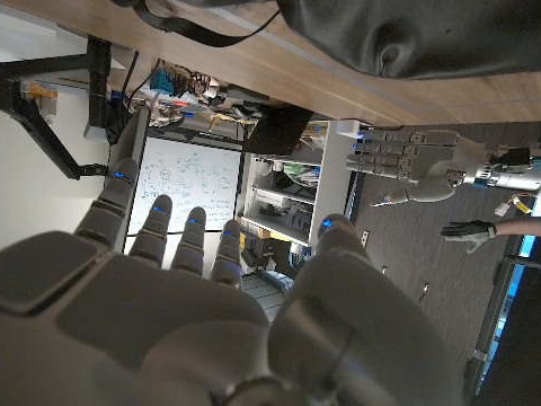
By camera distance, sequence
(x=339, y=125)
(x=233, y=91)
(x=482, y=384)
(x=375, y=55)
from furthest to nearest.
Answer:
(x=482, y=384) → (x=339, y=125) → (x=233, y=91) → (x=375, y=55)

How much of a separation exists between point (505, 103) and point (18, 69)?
1094 mm

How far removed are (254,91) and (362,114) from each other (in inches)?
14.37

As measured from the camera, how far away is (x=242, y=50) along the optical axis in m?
0.469

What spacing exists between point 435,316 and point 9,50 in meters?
2.818

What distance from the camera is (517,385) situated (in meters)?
1.813

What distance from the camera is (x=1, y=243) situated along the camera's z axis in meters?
1.634

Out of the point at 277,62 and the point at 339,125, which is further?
the point at 339,125

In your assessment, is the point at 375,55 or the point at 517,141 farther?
the point at 517,141

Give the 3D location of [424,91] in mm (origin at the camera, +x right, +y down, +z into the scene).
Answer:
(338, -230, 624)

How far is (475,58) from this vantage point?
0.196m

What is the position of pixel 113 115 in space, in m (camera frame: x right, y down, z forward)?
(-0.981, -0.503, 1.438)

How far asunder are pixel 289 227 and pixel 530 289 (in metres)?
1.660

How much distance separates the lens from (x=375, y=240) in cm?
248.8

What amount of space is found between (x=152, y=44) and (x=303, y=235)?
2105 millimetres

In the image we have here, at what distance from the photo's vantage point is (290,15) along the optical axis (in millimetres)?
206

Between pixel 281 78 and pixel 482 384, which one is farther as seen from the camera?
pixel 482 384

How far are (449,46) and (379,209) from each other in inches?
96.42

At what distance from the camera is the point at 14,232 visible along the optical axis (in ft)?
5.496

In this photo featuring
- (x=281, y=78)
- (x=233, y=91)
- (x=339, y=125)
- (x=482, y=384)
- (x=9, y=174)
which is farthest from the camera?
(x=482, y=384)

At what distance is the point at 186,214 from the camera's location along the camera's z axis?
2209 millimetres

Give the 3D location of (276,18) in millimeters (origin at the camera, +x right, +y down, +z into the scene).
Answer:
(6, -239, 361)

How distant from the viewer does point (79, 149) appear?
1817 millimetres
